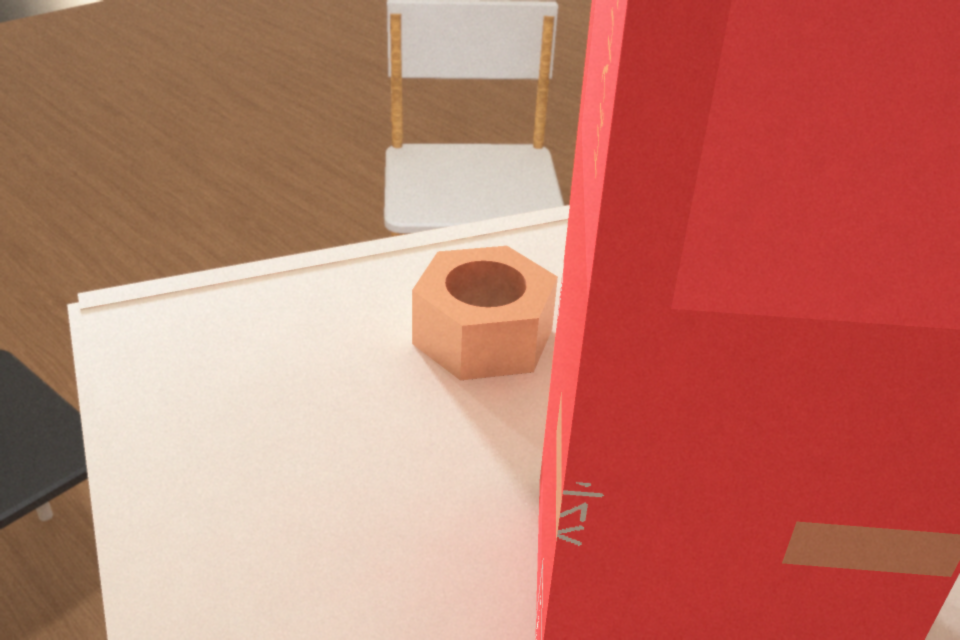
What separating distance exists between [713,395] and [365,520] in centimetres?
12.0

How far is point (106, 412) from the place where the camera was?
265 mm

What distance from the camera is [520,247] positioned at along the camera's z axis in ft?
1.116

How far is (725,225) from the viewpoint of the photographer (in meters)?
0.125

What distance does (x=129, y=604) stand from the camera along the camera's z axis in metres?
0.216

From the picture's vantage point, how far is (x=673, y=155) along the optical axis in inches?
4.73

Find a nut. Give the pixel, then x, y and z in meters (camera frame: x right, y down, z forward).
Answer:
(483, 330), at (0.001, 0.003, 0.272)

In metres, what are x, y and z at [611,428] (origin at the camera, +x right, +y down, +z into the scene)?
(0.020, 0.017, 0.148)

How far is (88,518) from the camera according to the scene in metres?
2.113

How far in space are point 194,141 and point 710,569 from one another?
362.2cm

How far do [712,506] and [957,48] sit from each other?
0.079 metres

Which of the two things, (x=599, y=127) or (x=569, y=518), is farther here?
(x=569, y=518)

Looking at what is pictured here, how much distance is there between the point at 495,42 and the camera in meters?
2.428

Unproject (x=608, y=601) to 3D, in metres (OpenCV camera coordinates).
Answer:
(0.023, 0.051, 0.173)

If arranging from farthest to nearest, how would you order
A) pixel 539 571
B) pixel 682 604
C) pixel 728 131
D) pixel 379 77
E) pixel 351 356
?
pixel 379 77
pixel 351 356
pixel 539 571
pixel 682 604
pixel 728 131

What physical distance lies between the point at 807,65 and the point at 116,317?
0.242 meters

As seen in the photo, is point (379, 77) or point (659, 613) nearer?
point (659, 613)

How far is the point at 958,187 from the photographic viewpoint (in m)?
0.120
